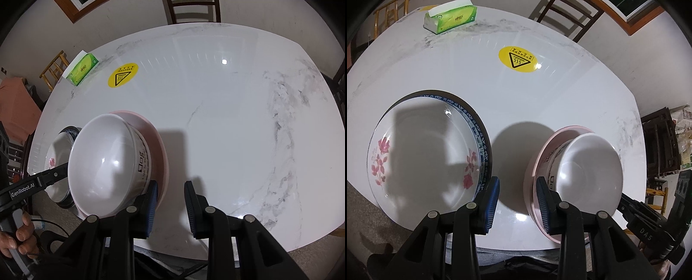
Q1. Checking: how far is the marble table @ (454,70) from my camera right now? Use inches. Leave out the unit.
A1. 7.9

Q2. I'm checking: the floral plate @ (426,148) further than 10 in from the camera?
A2. nope

Q3. Based on this photo, what's the distance between the marble table @ (454,70) and the blue-rimmed plate @ (481,137)? Use inches. Leave out the unit.
A3. 6.1

Q4. Which is closer to the camera if you compare the white bowl @ (588,170) and the point at (509,114)?
A4. white bowl @ (588,170)

Q5. How far back from the lens is the point at (472,63)? Use inches. Leave out the unit.
A5. 8.6

Q6. Is it the case that the point at (420,119) lies farther from the camera than the point at (531,117)?
A6. nope

